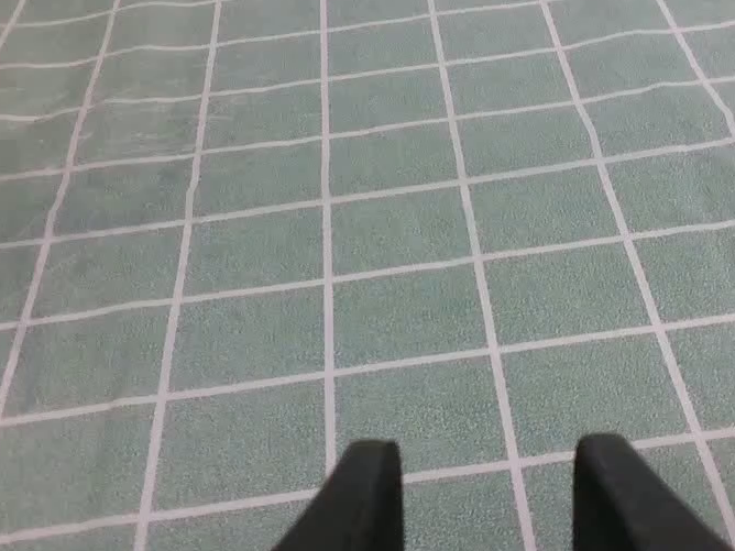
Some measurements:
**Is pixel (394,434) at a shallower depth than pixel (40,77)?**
yes

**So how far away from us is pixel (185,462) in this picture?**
27.7 cm

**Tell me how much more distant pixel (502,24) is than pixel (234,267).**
8.9 cm

